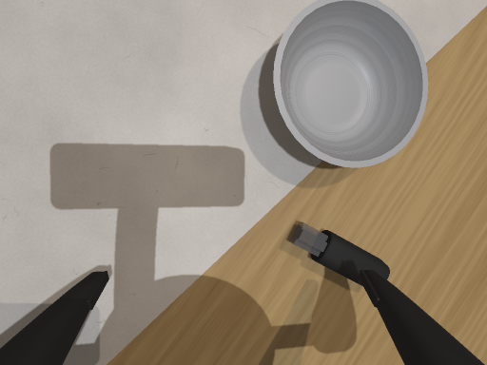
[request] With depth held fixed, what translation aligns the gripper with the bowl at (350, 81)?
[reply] 6.1 cm right; 7.4 cm up
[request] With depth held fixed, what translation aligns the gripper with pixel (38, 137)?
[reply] 8.5 cm left; 5.4 cm up
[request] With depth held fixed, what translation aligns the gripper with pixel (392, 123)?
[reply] 7.9 cm right; 5.5 cm up
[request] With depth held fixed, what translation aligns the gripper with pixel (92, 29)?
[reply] 6.3 cm left; 9.7 cm up
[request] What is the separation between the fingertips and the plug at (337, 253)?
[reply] 5.2 cm
